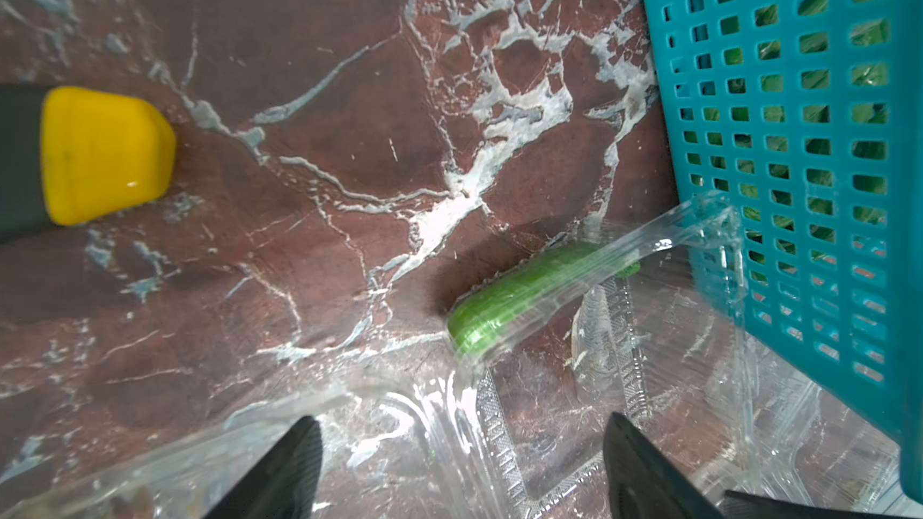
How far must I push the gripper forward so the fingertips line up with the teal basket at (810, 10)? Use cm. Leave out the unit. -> 7.1
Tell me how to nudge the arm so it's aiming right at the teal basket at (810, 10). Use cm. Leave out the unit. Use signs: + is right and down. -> (11.4, -9.4)
